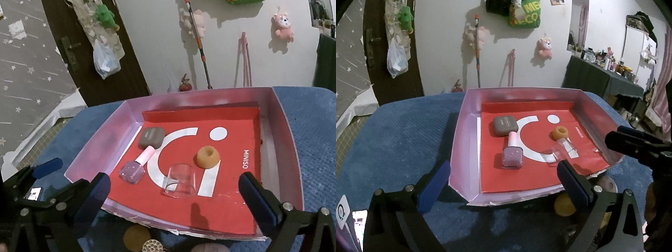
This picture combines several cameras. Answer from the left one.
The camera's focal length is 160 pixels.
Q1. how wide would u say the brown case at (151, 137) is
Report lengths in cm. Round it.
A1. Approximately 5 cm

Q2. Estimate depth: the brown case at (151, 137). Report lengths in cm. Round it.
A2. Approximately 30 cm

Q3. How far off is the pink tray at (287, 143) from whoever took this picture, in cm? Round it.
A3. Approximately 15 cm

